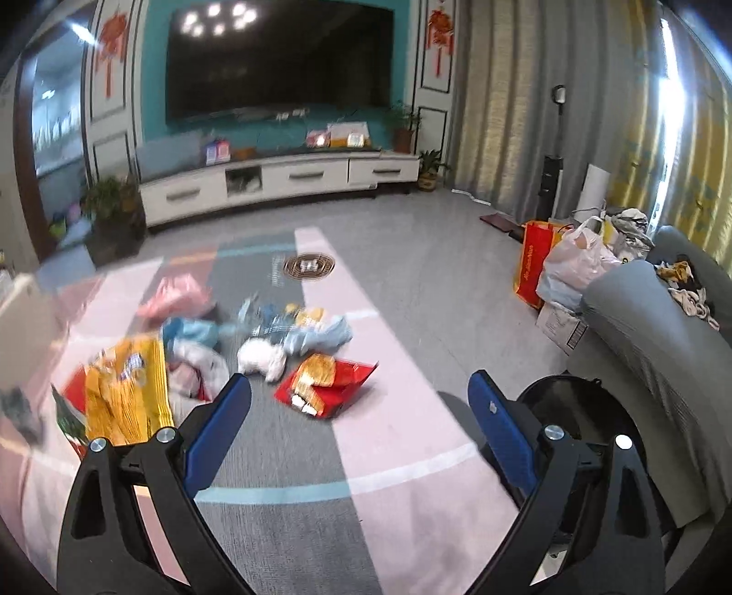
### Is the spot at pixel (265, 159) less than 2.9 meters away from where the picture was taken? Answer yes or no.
yes

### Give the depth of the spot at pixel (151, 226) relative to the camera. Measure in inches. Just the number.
57.6

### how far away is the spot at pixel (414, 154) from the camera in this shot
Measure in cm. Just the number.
224.0

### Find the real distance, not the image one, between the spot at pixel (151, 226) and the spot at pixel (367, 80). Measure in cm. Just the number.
188.6

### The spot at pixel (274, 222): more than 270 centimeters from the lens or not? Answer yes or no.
no

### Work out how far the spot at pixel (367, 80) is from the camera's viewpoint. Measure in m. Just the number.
1.689

